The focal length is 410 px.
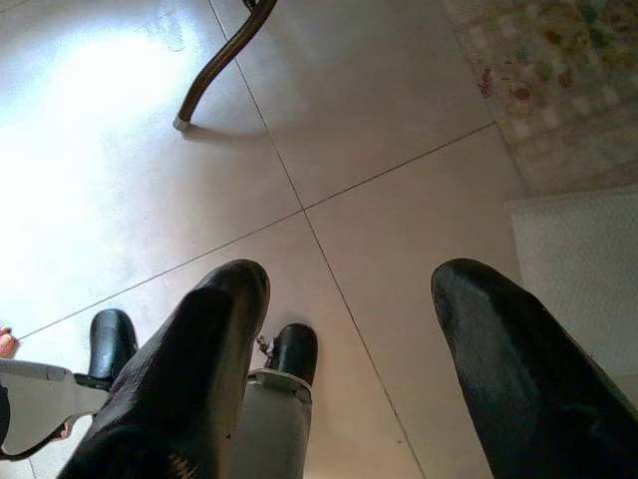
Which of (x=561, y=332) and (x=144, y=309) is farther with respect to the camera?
(x=144, y=309)

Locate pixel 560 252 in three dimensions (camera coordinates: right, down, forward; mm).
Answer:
(395, 27, 646)

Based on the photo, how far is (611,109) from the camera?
2.208 feet

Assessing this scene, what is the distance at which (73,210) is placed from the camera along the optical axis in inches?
27.09

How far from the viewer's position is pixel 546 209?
656 millimetres

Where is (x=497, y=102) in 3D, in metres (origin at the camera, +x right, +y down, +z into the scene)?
(0.309, -0.230, 0.682)

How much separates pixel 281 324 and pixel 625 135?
2.160 feet

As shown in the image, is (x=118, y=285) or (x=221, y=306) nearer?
(x=221, y=306)

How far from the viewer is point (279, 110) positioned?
0.678 meters

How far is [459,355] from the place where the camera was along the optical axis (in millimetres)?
87

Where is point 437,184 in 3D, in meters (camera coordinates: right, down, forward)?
(0.198, -0.087, 0.663)

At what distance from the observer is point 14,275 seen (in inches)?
26.99

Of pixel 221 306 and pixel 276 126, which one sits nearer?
pixel 221 306

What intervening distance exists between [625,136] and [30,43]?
1056mm

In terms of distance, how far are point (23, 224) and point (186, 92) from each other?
366 mm

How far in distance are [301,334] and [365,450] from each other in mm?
214

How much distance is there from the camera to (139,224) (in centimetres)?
67.8

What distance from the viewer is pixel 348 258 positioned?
2.156ft

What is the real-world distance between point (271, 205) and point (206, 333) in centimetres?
61.0

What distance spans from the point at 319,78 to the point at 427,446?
63.0 cm

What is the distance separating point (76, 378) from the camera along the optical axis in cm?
50.8
